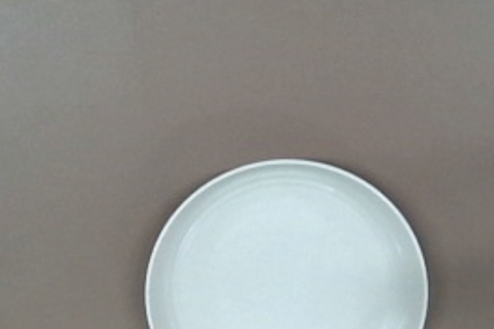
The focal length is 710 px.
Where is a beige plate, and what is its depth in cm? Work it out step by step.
Position in the image: (286, 293)
Edges: (145, 293), (427, 293)
Span in the image = 427 - 145 = 282 px
Real span ≈ 19.8 cm
Distance = focal length × real span / span in the image = 710 × 19.8 / 282 = 49.9 cm
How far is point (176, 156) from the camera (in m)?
0.497
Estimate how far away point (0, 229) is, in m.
0.509
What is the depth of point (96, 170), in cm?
49.9
